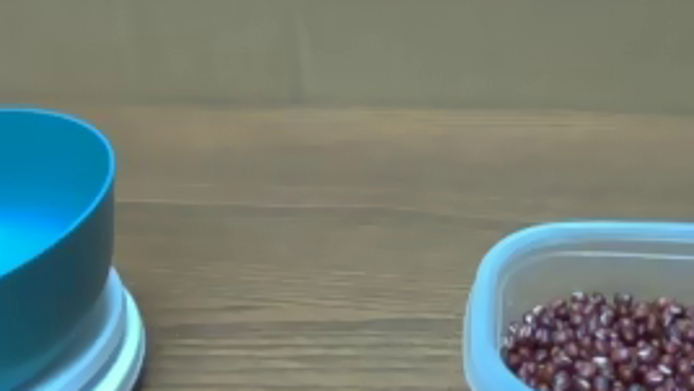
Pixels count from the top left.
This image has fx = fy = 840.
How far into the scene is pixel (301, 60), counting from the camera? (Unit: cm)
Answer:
64.1 cm
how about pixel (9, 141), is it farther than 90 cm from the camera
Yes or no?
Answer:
no
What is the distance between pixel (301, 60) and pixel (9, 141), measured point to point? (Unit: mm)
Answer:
284 mm
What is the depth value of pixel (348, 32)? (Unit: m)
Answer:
0.622 m
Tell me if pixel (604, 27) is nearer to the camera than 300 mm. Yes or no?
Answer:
no
